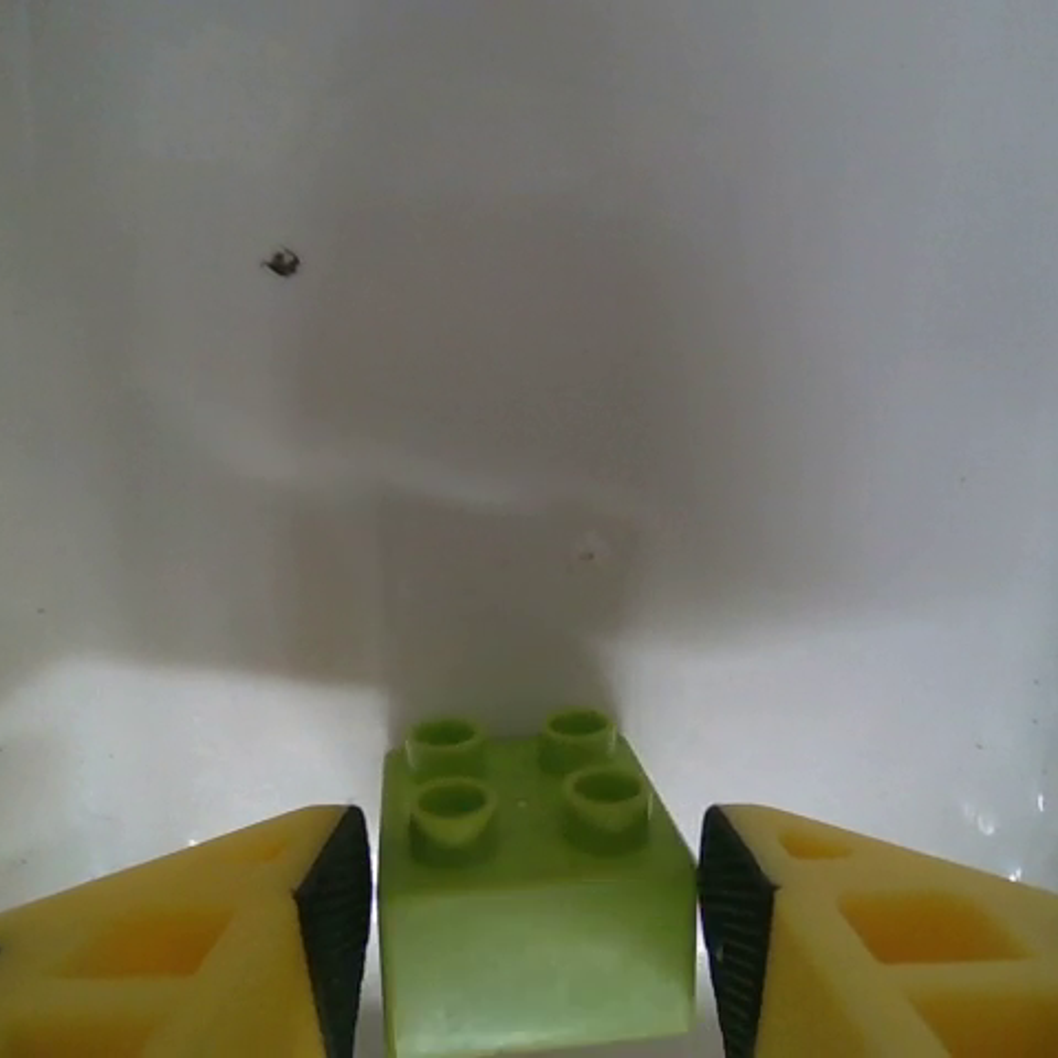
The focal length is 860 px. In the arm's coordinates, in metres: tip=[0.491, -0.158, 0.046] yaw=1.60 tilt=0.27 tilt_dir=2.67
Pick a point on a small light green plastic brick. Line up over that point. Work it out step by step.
Small light green plastic brick: at (538, 891)
Going straight down, the gripper lands at: (535, 844)
Offset right in the picture ≈ -0.002 m
Offset up in the picture ≈ 0.002 m
Picture right, in the arm's axes = (cos(yaw), sin(yaw)) = (cos(1.60), sin(1.60)) = (-0.029, 1.000)
Picture up, in the arm's axes = (-sin(yaw), cos(yaw)) = (-1.000, -0.029)
Move = offset right × picture right + offset up × picture up = -0.002 × (-0.029, 1.000) + 0.002 × (-1.000, -0.029) = (-0.002, -0.002) m
Target = tip + move = (0.491, -0.158) + (-0.002, -0.002) = (0.489, -0.160) m
Distance to move = √((-0.002)² + (-0.002)²) = 0.003 m
Already lined up (within 0.02 m)? 0.003 < 0.02, so yes
